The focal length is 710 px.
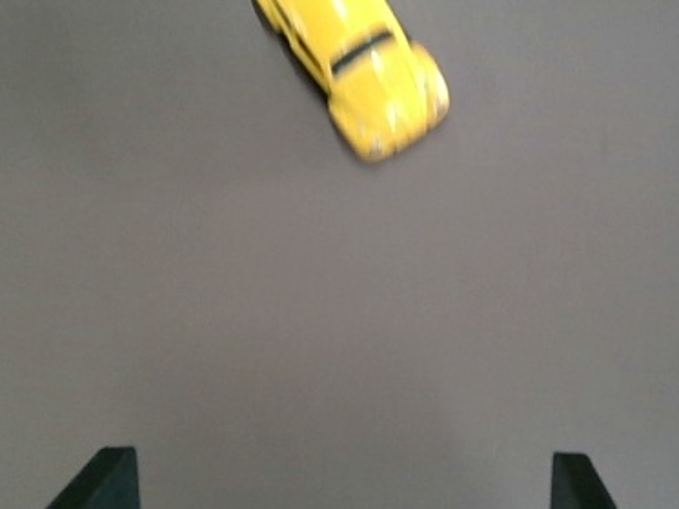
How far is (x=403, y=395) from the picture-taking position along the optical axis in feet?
1.028

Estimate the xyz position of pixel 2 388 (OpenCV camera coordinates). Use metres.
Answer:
(-0.147, 0.058, 0.325)

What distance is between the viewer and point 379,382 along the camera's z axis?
1.030 ft

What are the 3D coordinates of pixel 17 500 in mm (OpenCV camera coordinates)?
(-141, 108, 327)

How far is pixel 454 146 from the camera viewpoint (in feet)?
1.002

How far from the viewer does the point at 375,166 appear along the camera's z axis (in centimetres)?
30.8

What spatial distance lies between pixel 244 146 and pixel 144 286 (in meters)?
0.076

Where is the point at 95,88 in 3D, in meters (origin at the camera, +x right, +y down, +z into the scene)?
(-0.107, -0.073, 0.314)

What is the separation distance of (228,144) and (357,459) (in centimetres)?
15.0

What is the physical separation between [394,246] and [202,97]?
0.349ft

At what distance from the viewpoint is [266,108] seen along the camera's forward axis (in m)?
0.310

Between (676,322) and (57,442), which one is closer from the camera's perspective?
(676,322)

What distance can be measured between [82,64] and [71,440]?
0.166m

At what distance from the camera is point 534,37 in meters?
0.300

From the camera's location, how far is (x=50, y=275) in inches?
12.61

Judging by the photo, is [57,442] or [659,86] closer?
[659,86]

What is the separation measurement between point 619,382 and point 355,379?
0.384 ft

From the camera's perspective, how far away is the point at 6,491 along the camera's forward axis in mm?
327

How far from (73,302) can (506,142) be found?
203mm

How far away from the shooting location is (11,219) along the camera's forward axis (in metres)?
0.320
